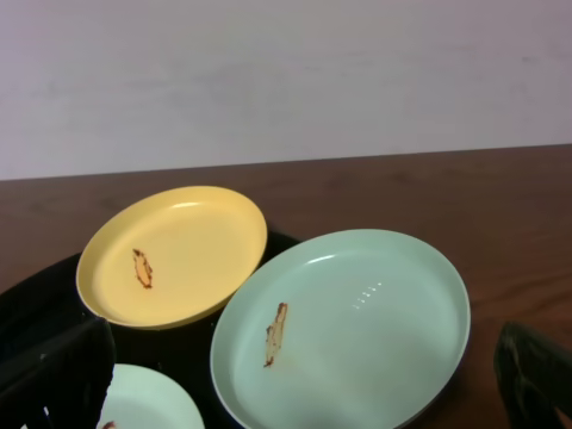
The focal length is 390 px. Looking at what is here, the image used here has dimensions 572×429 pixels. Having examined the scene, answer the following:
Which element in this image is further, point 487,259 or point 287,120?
point 287,120

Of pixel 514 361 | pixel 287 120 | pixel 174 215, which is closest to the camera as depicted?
pixel 514 361

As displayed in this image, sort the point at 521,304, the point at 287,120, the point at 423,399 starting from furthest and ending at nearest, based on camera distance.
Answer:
1. the point at 287,120
2. the point at 521,304
3. the point at 423,399

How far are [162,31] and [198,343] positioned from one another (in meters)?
0.41

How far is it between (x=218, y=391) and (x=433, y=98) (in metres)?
0.46

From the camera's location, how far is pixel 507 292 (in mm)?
323

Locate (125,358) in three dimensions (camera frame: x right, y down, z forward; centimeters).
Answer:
(-12.8, 11.5, 31.3)

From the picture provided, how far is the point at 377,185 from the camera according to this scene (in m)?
0.51

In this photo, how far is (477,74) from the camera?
1.669ft

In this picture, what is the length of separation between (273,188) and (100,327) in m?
0.46

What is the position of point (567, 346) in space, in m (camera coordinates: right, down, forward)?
(0.206, 0.096, 0.272)

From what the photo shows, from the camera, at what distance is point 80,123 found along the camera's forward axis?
0.59 m

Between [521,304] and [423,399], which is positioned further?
[521,304]

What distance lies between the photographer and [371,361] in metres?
0.28

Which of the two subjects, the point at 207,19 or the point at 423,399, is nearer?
the point at 423,399

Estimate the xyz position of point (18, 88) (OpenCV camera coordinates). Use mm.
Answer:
(-392, -185, 575)

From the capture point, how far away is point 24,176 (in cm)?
65.4

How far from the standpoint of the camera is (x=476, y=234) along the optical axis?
39.6cm

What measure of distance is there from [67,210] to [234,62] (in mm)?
318

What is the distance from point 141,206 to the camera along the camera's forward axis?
1.407 feet

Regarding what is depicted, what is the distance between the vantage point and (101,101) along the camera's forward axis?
57.4cm

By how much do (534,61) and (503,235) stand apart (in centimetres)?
27.0

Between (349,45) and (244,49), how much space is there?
0.14m
